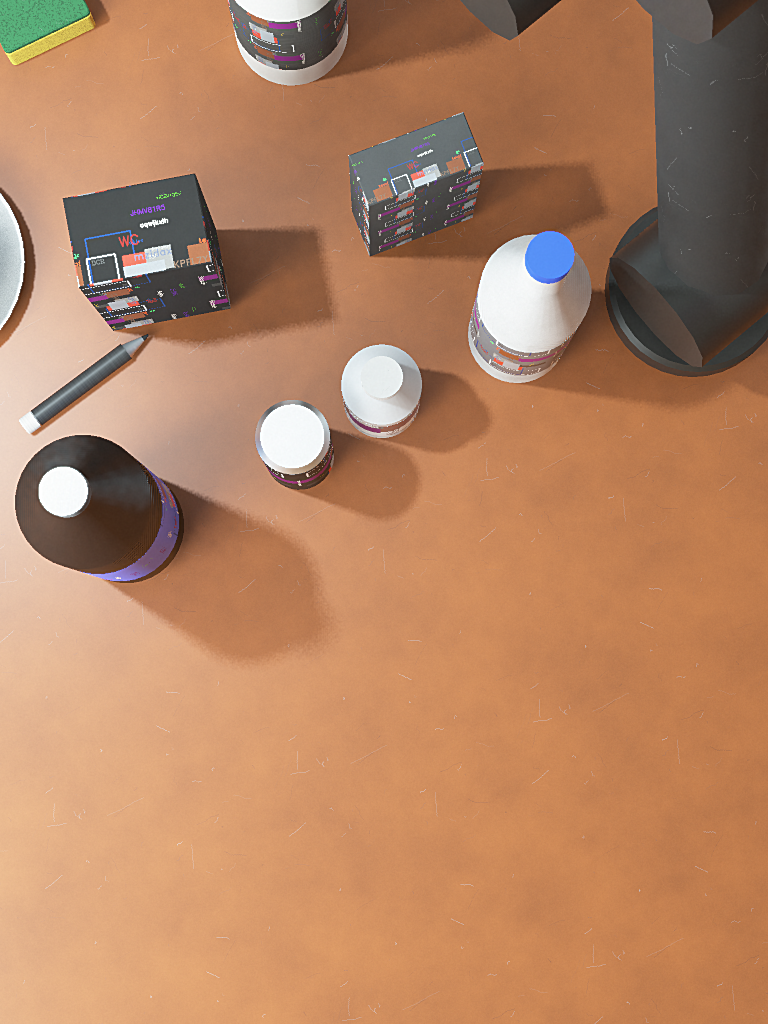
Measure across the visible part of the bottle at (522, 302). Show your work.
Actual size ≈ 7.3 cm
Endpoints: (481, 278), (574, 333)
Size in pixels = √((574 - 481)² + (333 - 278)²) = 108 px
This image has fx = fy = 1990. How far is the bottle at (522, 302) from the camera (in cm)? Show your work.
Depth = focal length × actual size / size in pixels = 1990 × 7.3 / 108 = 134.5 cm
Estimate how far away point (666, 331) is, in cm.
144.8
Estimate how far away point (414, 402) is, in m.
1.449
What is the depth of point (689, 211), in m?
1.260
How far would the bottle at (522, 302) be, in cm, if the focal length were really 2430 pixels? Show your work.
Depth = focal length × actual size / size in pixels = 2430 × 7.3 / 108 = 164.2 cm
